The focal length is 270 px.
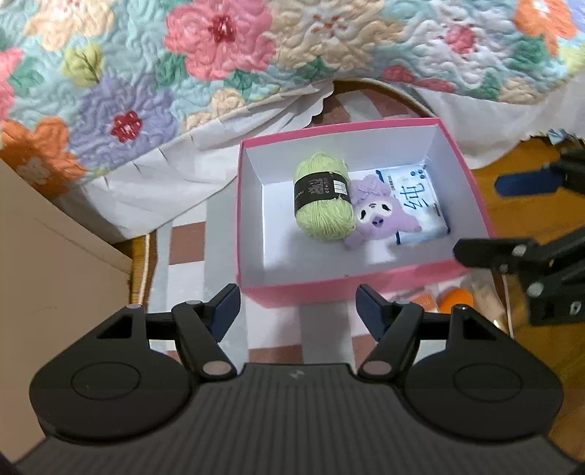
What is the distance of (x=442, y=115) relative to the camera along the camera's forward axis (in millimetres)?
334

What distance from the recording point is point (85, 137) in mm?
273

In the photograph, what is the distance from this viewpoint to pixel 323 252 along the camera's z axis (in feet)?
1.231

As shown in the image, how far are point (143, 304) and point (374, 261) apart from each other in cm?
35.7

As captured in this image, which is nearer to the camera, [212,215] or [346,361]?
[346,361]

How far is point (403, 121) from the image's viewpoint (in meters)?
0.328

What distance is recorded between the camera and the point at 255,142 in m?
0.351

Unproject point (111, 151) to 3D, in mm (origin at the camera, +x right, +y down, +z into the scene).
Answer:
(-259, -104, 314)

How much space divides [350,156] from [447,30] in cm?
23.3

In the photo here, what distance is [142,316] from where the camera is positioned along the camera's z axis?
7.9cm

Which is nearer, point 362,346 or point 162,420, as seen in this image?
point 162,420

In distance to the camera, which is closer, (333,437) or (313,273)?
(333,437)

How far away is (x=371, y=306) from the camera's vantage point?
112 millimetres

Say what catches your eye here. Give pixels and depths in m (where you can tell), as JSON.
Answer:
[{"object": "white-blue packet", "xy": [421, 205], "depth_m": 0.366}, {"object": "pink box", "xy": [351, 289]}, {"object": "checked mat", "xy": [325, 329], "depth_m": 0.329}]

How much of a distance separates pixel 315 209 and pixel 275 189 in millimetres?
119

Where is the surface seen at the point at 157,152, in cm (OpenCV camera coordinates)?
(-20.4, -10.8, 35.9)

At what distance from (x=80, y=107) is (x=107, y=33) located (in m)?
0.102

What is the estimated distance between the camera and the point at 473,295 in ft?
0.949
